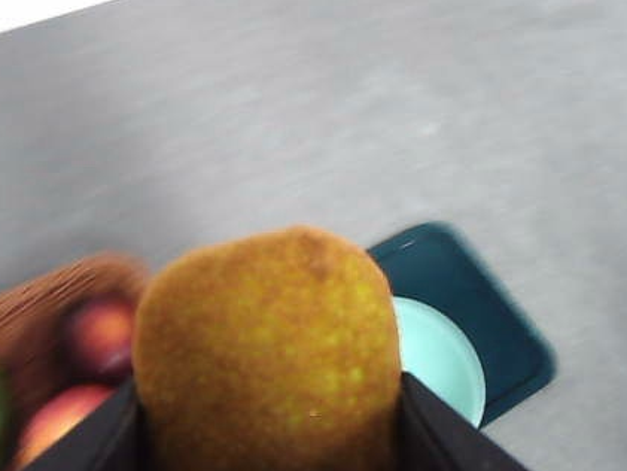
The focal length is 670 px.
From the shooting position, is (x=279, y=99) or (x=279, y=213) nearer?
(x=279, y=213)

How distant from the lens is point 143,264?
1.790 feet

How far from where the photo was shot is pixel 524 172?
65.5 centimetres

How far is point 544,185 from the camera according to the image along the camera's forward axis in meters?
0.651

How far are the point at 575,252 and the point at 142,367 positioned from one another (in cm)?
57.1

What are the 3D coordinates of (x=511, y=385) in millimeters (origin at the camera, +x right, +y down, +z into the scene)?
(154, 117, 542)

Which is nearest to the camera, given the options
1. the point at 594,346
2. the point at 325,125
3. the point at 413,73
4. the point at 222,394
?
the point at 222,394

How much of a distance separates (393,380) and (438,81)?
0.623 metres

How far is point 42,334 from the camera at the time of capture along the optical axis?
0.467 metres

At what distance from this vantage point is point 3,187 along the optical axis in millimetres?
561

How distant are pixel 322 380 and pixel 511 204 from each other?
0.564 metres

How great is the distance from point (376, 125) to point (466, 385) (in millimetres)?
279

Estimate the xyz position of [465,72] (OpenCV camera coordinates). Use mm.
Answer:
(156, -168, 709)

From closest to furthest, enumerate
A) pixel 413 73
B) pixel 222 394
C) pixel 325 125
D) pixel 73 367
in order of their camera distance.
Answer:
pixel 222 394
pixel 73 367
pixel 325 125
pixel 413 73

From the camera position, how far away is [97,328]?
17.13 inches

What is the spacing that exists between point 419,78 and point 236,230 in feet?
0.860

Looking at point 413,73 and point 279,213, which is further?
point 413,73

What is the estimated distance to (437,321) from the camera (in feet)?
1.636

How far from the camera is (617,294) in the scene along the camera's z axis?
60.3cm

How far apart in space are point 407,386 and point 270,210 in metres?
0.480

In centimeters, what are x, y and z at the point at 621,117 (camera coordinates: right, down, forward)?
(31.1, -12.0, 70.9)

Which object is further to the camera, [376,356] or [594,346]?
[594,346]

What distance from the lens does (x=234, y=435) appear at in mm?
99
